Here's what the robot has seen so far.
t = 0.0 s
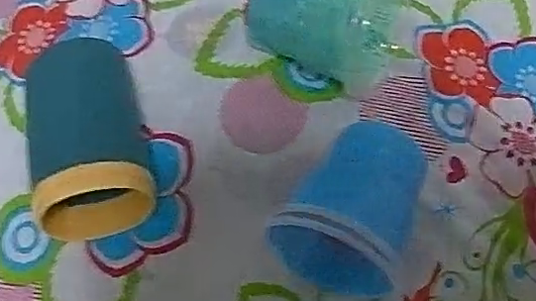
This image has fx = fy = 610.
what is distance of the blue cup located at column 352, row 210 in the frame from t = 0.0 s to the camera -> 27.2cm
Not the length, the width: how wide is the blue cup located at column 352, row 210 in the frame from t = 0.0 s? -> 5.9cm
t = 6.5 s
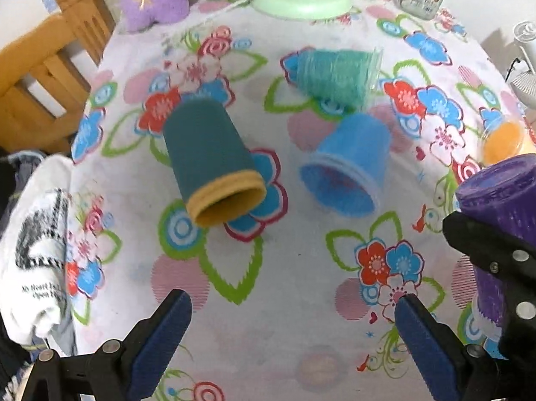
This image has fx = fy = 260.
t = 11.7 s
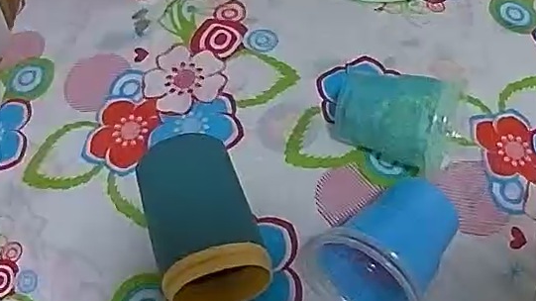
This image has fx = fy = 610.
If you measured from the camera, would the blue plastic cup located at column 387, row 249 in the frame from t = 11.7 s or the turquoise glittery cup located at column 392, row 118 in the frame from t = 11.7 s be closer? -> the blue plastic cup
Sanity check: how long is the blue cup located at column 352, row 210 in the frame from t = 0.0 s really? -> 9.6cm
